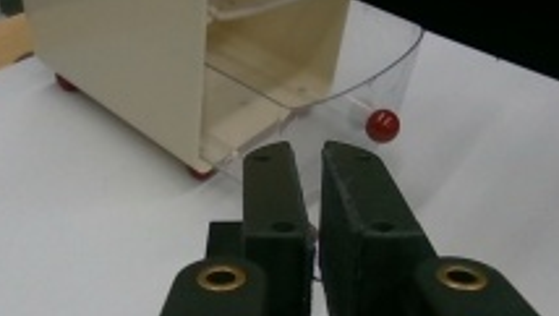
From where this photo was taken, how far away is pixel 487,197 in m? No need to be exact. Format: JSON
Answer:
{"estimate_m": 0.34}
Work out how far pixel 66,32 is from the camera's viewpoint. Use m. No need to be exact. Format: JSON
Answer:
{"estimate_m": 0.33}
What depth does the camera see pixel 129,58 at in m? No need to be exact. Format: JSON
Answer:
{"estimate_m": 0.30}
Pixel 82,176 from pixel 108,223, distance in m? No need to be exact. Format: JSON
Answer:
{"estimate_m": 0.04}
